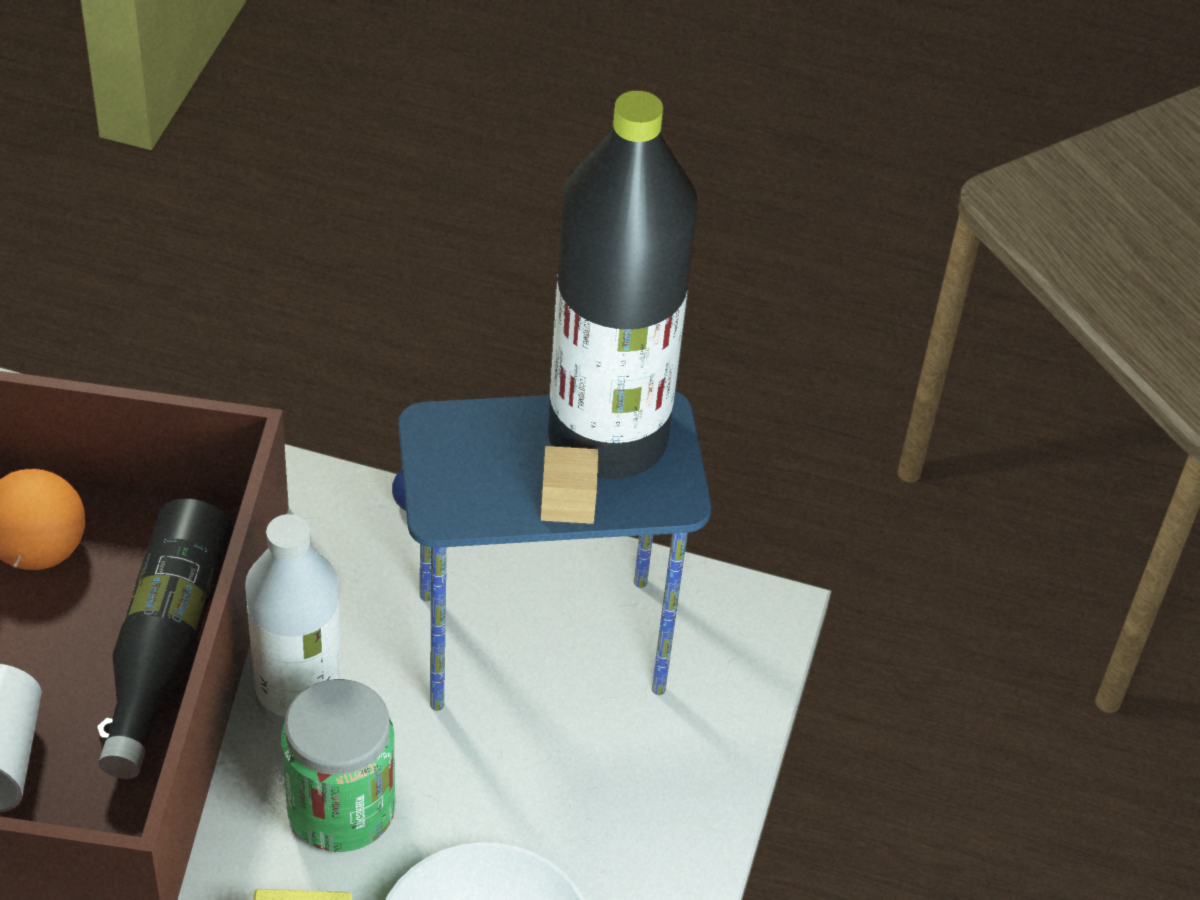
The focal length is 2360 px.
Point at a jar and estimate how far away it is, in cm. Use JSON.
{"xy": [339, 765], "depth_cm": 163.7}
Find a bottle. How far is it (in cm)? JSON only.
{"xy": [291, 618], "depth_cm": 168.5}
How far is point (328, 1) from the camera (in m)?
3.363
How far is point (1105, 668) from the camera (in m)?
2.680
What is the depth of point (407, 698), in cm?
181.5
